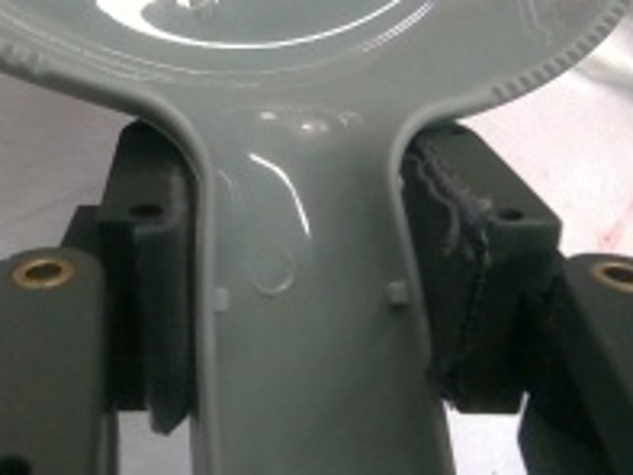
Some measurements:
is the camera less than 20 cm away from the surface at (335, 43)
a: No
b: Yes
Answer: b
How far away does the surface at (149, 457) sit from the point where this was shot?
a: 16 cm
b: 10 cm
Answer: a
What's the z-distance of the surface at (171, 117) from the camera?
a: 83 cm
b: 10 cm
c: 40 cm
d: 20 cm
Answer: b
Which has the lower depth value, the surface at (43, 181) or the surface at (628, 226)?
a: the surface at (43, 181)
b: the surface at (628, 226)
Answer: a
